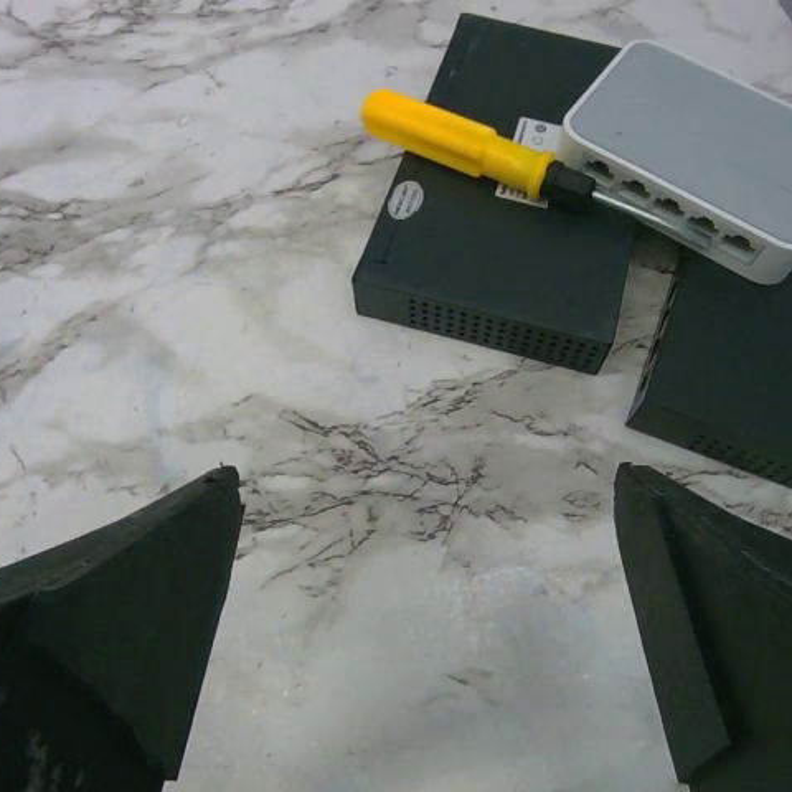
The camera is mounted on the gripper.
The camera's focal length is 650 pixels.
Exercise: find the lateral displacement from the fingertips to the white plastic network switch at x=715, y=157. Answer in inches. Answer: From here, 4.1 in to the right.
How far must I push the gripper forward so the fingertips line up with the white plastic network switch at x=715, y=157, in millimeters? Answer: 145 mm along the approach axis.
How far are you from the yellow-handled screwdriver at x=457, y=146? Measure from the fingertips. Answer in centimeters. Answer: Around 15.7 cm, I'd say.
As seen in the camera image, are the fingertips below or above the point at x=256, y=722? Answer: In the camera image, the fingertips are above the point at x=256, y=722.
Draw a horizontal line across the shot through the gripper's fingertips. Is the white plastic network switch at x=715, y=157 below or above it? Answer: The white plastic network switch at x=715, y=157 appears above the gripper's fingertips in the shot.
